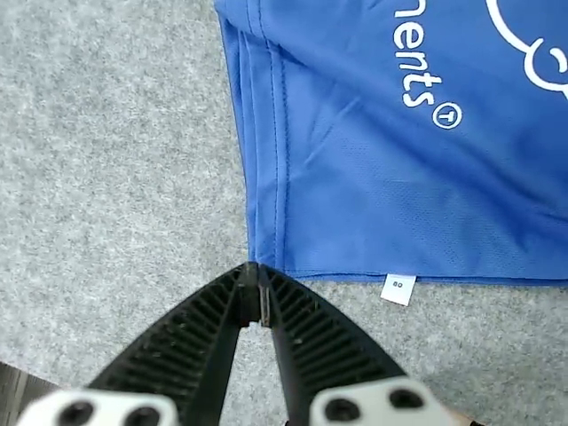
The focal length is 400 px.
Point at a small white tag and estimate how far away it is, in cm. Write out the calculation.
Pixel: (397, 288)
Opposite edges: (393, 302), (402, 275)
Span in the image = sqrt((402 - 393)^2 + (302 - 275)^2) = 28 px
Physical span: about 1.6 cm
Depth = focal length * physical span / span in the image = 400 * 1.6 / 28 = 22.9 cm
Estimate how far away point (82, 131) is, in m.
0.23
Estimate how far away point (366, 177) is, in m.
0.20
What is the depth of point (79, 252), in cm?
24.5
